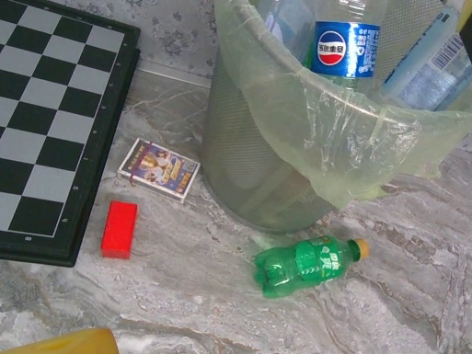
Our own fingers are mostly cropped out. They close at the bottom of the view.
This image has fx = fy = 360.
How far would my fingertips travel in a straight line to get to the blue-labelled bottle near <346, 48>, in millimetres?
Close to 275 millimetres.
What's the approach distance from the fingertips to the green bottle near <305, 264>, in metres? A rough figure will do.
Approx. 0.30 metres.
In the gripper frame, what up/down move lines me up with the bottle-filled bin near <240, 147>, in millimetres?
Move 29 millimetres down.
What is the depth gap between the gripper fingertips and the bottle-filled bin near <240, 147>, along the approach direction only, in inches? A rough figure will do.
Roughly 12 inches ahead of the tips.
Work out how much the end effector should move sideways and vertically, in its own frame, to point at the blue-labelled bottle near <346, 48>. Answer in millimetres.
Shift 42 millimetres right and 66 millimetres up.
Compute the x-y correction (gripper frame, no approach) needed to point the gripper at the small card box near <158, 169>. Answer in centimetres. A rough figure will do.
It's 18 centimetres left and 8 centimetres down in the gripper's frame.
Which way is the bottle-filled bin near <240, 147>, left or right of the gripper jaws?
For the bottle-filled bin near <240, 147>, it's left.
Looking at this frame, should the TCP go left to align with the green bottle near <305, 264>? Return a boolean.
False
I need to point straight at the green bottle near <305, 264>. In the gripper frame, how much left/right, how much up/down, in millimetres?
The in-plane displacement from the gripper axis to the green bottle near <305, 264> amounts to 13 millimetres right and 177 millimetres down.
